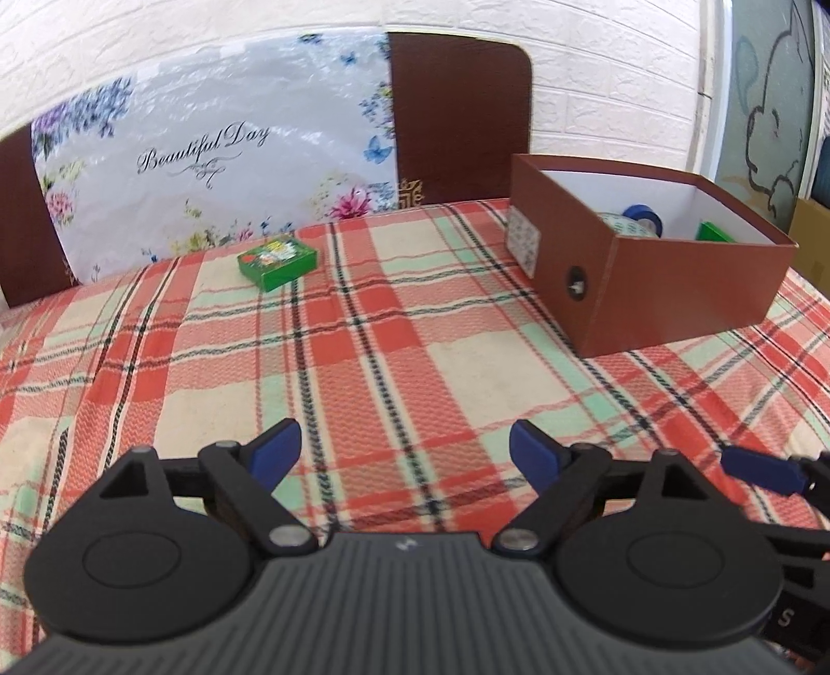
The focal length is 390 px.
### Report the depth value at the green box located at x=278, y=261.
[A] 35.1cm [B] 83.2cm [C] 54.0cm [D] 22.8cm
A

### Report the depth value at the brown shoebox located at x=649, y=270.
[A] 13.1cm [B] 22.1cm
B

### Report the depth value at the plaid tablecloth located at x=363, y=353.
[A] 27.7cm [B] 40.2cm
A

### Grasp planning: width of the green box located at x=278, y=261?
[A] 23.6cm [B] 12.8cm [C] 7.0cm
C

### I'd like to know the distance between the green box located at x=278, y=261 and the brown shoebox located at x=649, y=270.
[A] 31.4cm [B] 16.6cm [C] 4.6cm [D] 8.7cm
A

